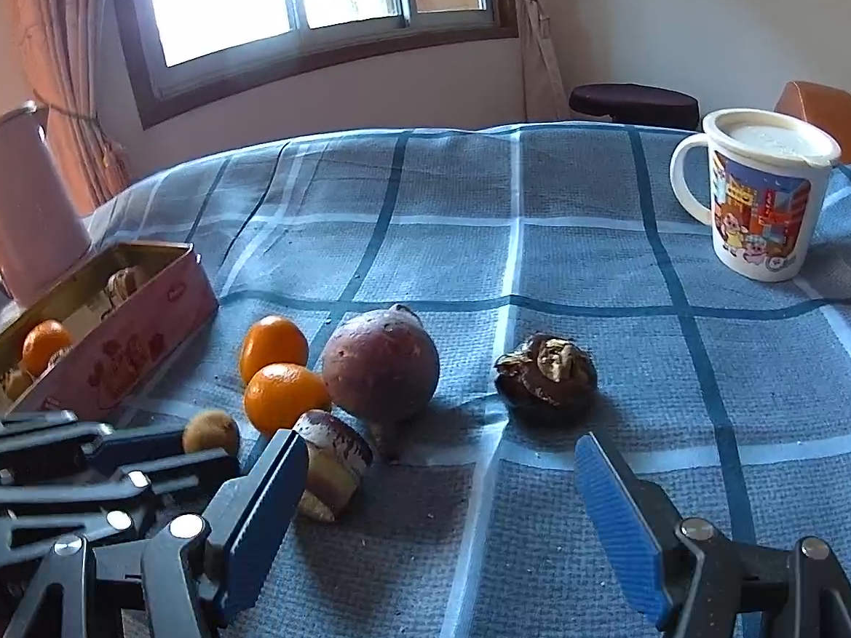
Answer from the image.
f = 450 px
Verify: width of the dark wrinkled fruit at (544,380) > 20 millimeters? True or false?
True

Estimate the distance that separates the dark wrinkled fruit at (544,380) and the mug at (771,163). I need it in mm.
186

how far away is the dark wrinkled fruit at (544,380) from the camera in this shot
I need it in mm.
176

